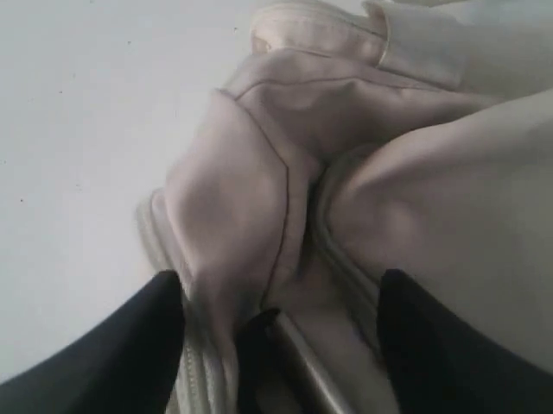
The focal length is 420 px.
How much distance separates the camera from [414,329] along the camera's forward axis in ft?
0.304

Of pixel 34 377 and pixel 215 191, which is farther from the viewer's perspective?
pixel 215 191

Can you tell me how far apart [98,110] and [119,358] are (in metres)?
0.288

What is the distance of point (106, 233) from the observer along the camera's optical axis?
0.310 metres

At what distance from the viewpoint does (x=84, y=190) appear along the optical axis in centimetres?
31.5

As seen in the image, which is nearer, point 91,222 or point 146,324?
point 146,324

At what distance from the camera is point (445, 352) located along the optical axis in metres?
0.078

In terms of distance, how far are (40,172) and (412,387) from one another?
0.306 metres

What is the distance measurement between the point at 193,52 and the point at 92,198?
0.139m

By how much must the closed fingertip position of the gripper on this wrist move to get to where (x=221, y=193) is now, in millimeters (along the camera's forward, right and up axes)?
(13, -18, 30)

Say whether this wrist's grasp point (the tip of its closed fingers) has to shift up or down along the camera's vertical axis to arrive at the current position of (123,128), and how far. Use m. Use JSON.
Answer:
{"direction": "up", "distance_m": 0.077}

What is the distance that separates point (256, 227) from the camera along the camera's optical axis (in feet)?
0.443

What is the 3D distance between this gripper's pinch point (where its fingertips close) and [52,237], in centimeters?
24.7

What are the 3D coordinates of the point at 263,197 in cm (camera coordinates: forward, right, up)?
(13.6, -0.4, -0.3)

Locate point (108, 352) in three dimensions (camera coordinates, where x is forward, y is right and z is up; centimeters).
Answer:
(7.8, -3.0, -3.0)

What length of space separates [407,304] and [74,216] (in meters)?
0.277

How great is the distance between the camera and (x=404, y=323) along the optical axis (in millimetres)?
98

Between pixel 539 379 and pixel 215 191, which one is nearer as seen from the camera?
pixel 539 379

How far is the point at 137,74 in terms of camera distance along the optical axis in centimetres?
33.7

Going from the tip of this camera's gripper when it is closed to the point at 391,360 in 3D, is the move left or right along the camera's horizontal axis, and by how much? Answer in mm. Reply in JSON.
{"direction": "right", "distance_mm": 28}

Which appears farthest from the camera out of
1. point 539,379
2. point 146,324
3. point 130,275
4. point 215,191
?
point 130,275

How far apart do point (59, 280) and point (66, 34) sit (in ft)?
0.626

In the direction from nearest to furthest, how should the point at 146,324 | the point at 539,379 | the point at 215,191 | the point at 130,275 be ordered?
the point at 539,379 < the point at 146,324 < the point at 215,191 < the point at 130,275

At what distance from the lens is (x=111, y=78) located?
335 mm

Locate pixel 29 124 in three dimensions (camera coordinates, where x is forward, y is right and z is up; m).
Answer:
(0.324, -0.185, 0.048)

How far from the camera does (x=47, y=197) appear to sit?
0.313 meters

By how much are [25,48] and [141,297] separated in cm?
31.9
